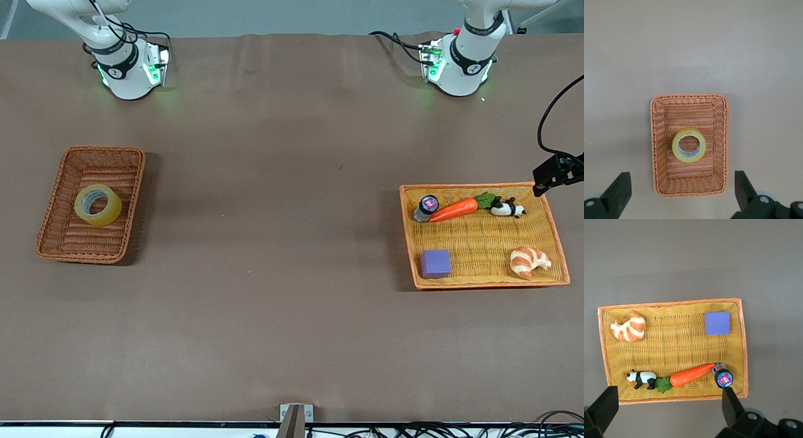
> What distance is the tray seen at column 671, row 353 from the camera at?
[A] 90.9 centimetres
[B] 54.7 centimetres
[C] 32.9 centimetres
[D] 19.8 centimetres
B
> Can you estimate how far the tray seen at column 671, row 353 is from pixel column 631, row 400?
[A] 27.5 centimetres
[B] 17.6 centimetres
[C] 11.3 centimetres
B
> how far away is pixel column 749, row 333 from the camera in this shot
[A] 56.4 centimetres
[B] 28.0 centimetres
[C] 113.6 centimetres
A
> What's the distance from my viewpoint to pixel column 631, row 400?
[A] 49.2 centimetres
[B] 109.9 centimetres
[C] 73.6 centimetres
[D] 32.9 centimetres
A
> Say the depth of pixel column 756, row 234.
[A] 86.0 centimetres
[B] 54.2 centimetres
B
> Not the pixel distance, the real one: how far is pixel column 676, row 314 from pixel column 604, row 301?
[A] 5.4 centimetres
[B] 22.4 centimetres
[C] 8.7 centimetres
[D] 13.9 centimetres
B
